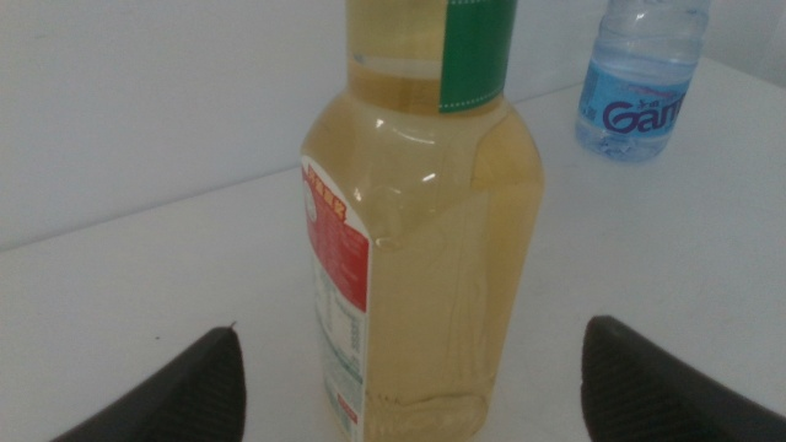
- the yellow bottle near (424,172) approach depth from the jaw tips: 8.6 cm.
